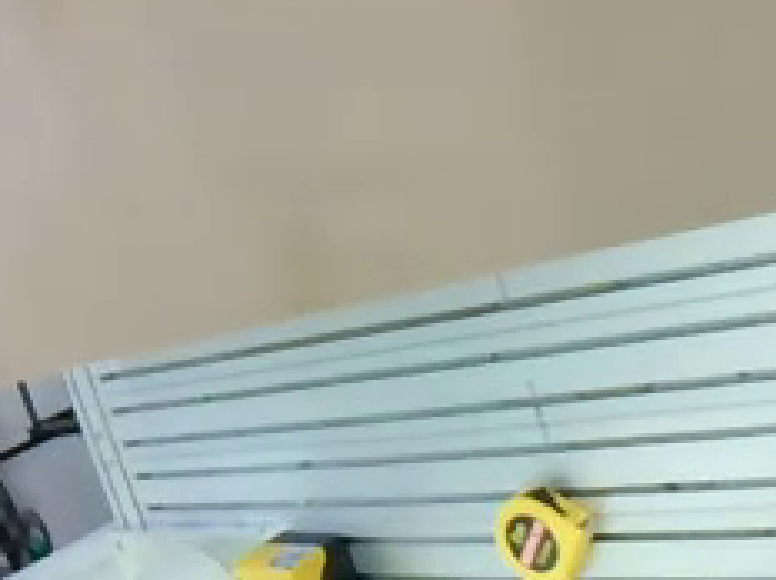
Give me the width of the yellow tape measure at <547, 531>, please.
=> ~6.0 cm
Find the depth of the yellow tape measure at <547, 531>.
=> ~71.8 cm
